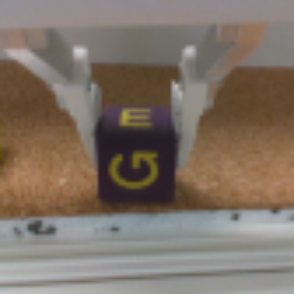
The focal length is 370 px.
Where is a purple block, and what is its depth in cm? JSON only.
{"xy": [120, 145], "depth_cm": 16.8}
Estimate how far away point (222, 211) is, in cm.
19.4
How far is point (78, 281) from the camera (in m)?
0.160
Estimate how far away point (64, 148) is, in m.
0.242
